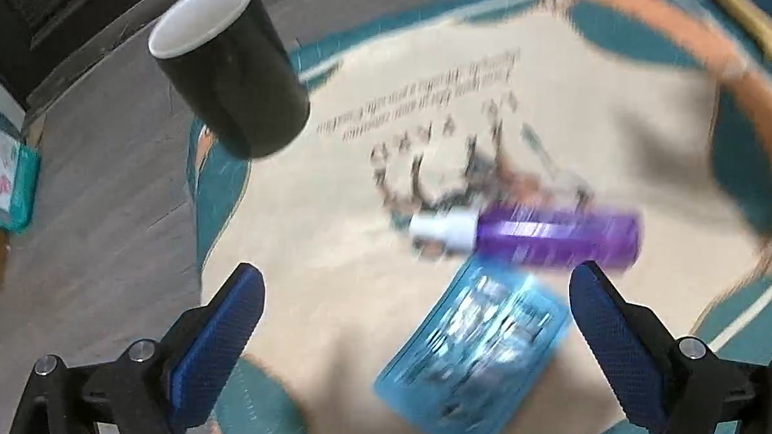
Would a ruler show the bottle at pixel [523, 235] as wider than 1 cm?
Yes.
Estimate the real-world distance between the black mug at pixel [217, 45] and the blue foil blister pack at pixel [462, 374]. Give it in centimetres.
Close to 22.4 cm.
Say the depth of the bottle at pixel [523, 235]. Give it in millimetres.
The depth is 198 mm.
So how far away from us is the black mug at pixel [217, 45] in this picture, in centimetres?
Maybe 20.0 cm.
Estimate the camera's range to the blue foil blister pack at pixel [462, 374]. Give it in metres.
Estimated at 0.177 m.
